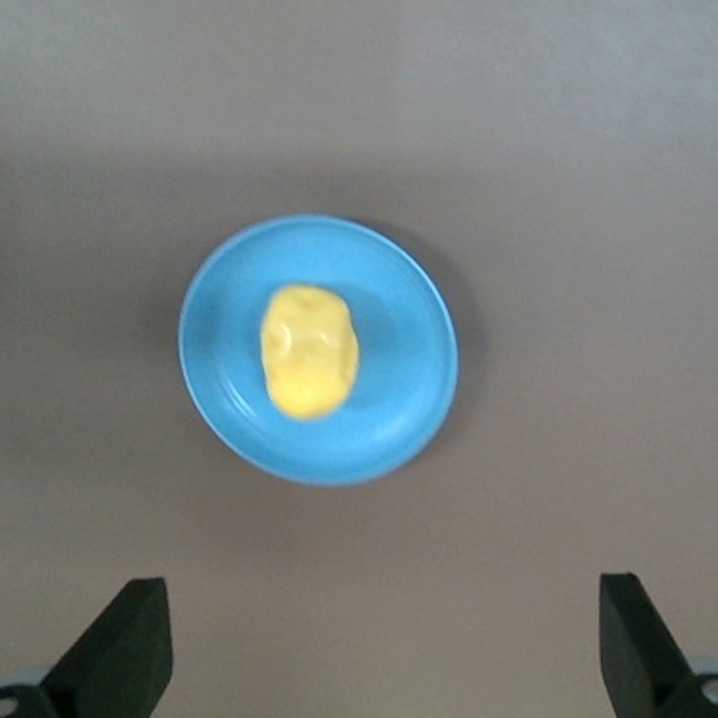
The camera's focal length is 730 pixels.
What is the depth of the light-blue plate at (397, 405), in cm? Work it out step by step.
True size: about 20.0 cm
Edge pixels: (180, 350), (456, 350)
Size in pixels = 456 - 180 = 276 px
Depth = focal length * true size / size in pixels = 730 * 20.0 / 276 = 52.9 cm
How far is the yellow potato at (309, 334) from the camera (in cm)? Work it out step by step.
True size: about 9.0 cm
Edge pixels: (309, 286), (309, 418)
Size in pixels = 418 - 286 = 132 px
Depth = focal length * true size / size in pixels = 730 * 9.0 / 132 = 49.8 cm
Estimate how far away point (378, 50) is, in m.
0.475
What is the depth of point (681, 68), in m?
0.462
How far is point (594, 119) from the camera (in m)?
0.475
